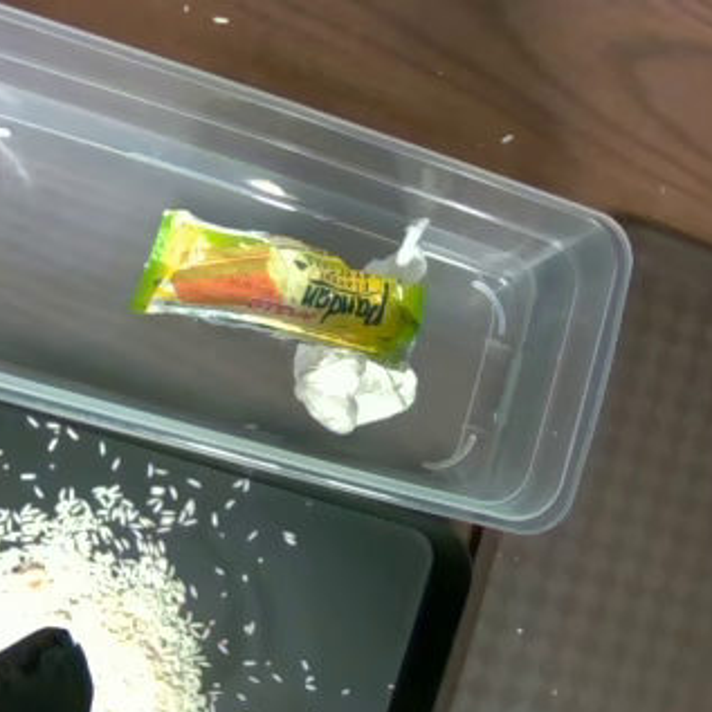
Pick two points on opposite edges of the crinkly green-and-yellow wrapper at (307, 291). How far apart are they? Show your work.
Actual size ≈ 13.2 cm
Edges: (149, 258), (421, 316)
Size in pixels = √((421 − 149)² + (316 − 258)²) = 278 px
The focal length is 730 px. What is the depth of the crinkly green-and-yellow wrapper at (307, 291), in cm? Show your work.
Depth = focal length × actual size ÷ size in pixels = 730 × 13.2 ÷ 278 = 34.7 cm
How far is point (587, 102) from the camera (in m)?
0.409
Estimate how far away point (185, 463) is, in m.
0.360
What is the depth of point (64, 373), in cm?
35.2
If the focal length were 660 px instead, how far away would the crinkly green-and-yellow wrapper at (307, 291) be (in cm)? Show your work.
Depth = focal length × actual size ÷ size in pixels = 660 × 13.2 ÷ 278 = 31.3 cm
